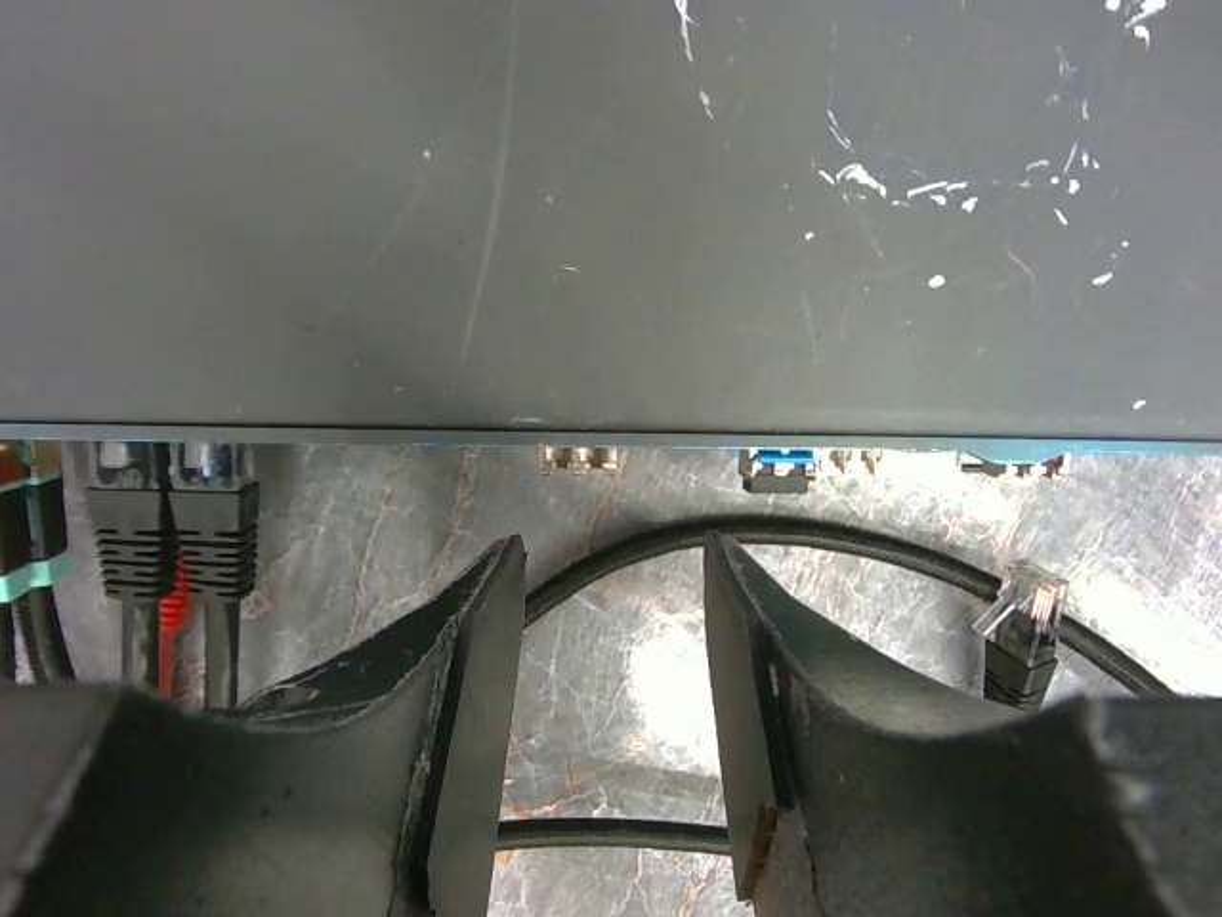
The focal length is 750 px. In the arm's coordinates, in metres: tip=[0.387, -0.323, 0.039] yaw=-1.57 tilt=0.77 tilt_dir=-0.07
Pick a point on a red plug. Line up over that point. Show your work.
Red plug: at (176, 625)
Going straight down, the gripper lands at: (606, 529)
Error right in the image ≈ -0.094 m
Error up in the image ≈ -0.017 m
Image right, in the arm's axes = (cos(yaw), sin(yaw)) = (cos(-1.57), sin(-1.57)) = (0.001, -1.000)
Image up, in the arm's axes = (-sin(yaw), cos(yaw)) = (1.000, 0.001)
Move = error right × image right + error up × image up = -0.094 × (0.001, -1.000) + (-0.017) × (1.000, 0.001) = (-0.017, 0.094) m
New position = tip + move = (0.387, -0.323) + (-0.017, 0.094) = (0.370, -0.229) m
Length of the move = √((-0.017)² + 0.094²) = 0.096 m
Lined up to begin with (within 0.02 m)? 0.096 ≥ 0.02, so no
